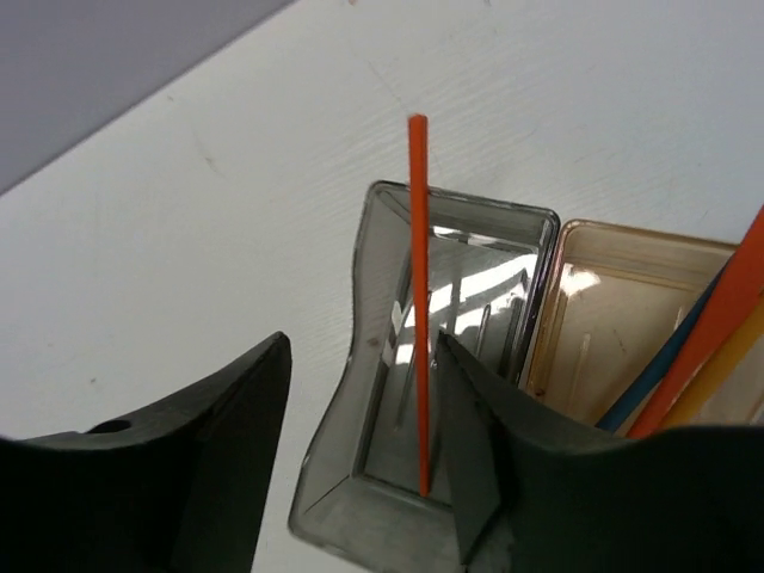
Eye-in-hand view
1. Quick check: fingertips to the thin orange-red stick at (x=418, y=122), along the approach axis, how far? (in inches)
3.3 inches from the fingertips.
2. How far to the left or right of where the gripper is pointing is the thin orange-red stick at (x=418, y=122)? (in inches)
Close to 0.8 inches to the right.
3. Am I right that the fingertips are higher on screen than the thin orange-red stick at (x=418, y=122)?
No.
